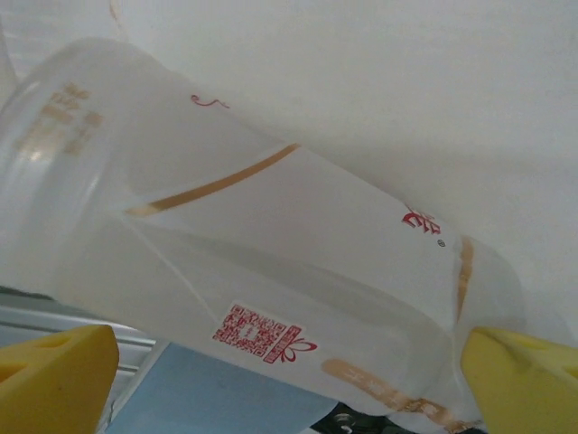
**Depth of pixel (244, 166) from the viewer?**
Along the camera's viewing axis, pixel (244, 166) is 93 mm out.

**What's the distance from my viewpoint to pixel (37, 161)?**
In this image, the depth of pixel (37, 161) is roughly 75 mm.

**How distant is pixel (554, 298) from pixel (482, 42)?**
Taking depth into account, pixel (482, 42) and pixel (554, 298) are 116 mm apart.

**How far does the camera sit from pixel (482, 42)?**
Measured from the camera, pixel (482, 42) is 102 mm away.

